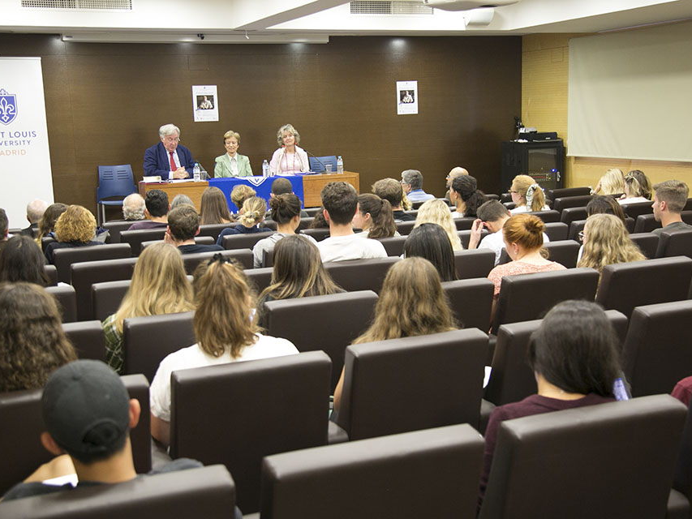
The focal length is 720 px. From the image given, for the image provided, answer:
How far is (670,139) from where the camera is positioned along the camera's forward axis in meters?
10.2

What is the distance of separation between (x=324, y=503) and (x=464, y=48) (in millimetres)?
11440

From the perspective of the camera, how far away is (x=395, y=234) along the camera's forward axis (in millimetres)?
5139

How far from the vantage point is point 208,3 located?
31.2 feet

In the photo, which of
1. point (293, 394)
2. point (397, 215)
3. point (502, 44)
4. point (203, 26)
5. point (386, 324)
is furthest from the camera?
point (502, 44)

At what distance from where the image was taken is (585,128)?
1159 centimetres

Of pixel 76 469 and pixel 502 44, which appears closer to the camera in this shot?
pixel 76 469

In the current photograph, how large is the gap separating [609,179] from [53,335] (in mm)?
6731

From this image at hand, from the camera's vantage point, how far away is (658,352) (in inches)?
119

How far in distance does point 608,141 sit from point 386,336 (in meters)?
9.58

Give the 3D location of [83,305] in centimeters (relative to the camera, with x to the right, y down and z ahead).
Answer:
(-159, 28, 440)

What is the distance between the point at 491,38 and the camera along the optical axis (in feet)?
40.4

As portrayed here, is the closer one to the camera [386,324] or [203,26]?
[386,324]

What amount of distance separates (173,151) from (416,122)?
14.1ft

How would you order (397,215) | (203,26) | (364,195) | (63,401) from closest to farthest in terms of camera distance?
(63,401) → (364,195) → (397,215) → (203,26)

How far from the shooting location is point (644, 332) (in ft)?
9.62

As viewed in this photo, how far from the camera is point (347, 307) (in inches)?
126

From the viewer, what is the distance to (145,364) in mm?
2922

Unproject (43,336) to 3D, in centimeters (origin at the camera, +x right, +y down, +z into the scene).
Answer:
(-91, 23, 219)

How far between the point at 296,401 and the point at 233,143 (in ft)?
25.7

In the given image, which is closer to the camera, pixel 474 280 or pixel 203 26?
pixel 474 280

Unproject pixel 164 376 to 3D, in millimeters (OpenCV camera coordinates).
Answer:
(-641, 414, 2553)

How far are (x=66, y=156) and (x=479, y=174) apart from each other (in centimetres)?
671
